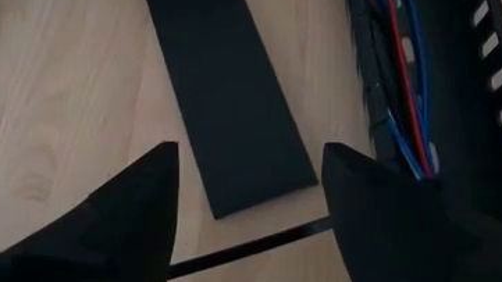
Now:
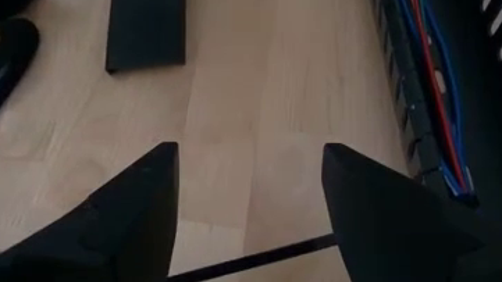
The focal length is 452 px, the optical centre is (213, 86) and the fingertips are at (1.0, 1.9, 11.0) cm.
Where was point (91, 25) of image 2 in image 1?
out of view
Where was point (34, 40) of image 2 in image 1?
out of view
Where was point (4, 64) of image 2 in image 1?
out of view
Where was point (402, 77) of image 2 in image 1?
[360, 52]
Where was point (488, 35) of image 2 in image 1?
out of view
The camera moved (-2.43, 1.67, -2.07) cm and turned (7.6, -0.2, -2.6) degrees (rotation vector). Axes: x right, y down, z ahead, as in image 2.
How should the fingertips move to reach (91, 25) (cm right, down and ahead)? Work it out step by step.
Match in image 1: out of view, so can't triangulate
Estimated depth ≈ 31.0 cm
Right of the camera = (x - centre x) · depth / focal length = (91 - 213) · 31.0 / 452 = -8.4 cm
Down from the camera = (y - centre y) · depth / focal length = (25 - 86) · 31.0 / 452 = -4.2 cm
Offset = (right, down, depth) - fingertips = (-8.4, -4.2, 31.0) - (1.0, 1.9, 11.0) = (-9.4, -6.1, 20.0) cm
If I closed now, would that point be between the fingertips? no
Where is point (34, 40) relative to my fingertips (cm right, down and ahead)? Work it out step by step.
Match in image 1: out of view, so can't triangulate
Estimated depth ≈ 31.0 cm
Right of the camera = (x - centre x) · depth / focal length = (34 - 213) · 31.0 / 452 = -12.3 cm
Down from the camera = (y - centre y) · depth / focal length = (40 - 86) · 31.0 / 452 = -3.2 cm
Offset = (right, down, depth) - fingertips = (-12.3, -3.2, 31.0) - (1.0, 1.9, 11.0) = (-13.3, -5.1, 20.0) cm
If I closed now, would that point be between the fingertips? no
